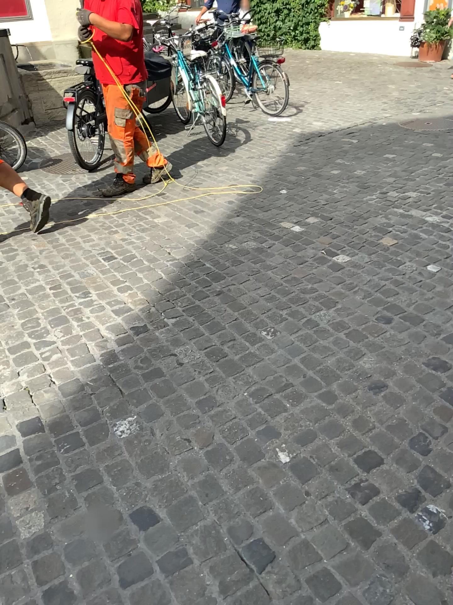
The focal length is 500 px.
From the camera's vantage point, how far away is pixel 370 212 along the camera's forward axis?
3680mm

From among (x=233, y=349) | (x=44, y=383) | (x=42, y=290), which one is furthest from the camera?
(x=42, y=290)

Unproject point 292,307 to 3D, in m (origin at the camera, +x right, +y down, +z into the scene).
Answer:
(0.35, 0.06, 2.64)

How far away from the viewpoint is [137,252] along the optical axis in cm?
328

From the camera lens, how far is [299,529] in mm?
1566

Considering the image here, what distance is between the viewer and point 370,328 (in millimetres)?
2455

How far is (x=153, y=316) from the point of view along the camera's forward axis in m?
2.60

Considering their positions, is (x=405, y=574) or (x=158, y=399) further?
(x=158, y=399)

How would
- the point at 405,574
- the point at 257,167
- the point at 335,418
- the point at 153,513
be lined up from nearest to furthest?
1. the point at 405,574
2. the point at 153,513
3. the point at 335,418
4. the point at 257,167

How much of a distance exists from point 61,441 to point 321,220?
2.42m

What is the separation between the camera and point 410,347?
231 centimetres

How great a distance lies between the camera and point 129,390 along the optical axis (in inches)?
84.1

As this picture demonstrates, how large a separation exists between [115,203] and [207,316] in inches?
76.6

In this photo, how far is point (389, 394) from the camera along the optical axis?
206 centimetres

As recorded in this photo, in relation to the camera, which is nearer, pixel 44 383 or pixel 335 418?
pixel 335 418

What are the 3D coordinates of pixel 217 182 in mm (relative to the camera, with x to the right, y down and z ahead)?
(-74, -1008, 4438)

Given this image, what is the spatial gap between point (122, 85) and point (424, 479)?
360 centimetres

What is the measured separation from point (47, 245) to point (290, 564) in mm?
2736

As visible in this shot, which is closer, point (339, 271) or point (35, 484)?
point (35, 484)

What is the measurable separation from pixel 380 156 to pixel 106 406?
154 inches

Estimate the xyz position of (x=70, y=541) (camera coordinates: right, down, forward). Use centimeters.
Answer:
(-48, 76, 156)

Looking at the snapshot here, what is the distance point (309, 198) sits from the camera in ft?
13.1

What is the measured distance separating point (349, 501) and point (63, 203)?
2.92 metres
